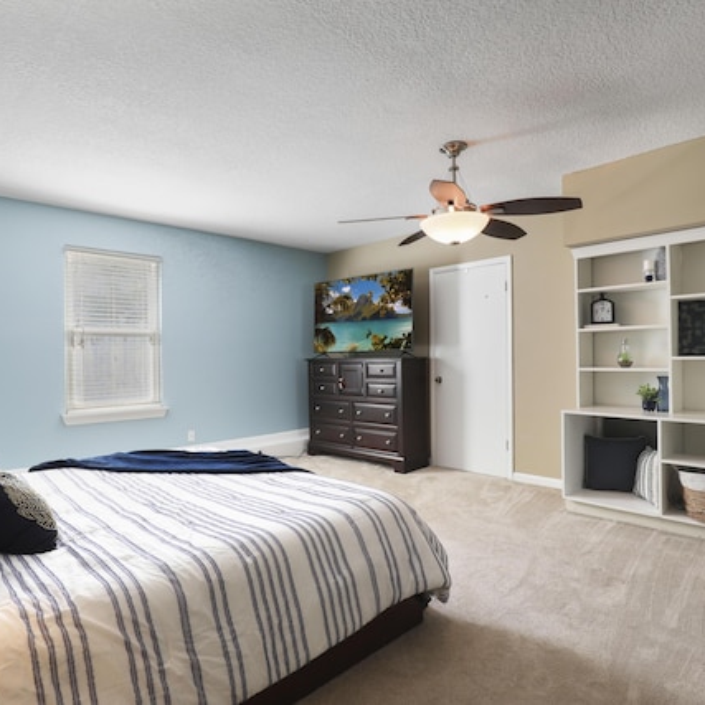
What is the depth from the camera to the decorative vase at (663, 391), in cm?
347.9
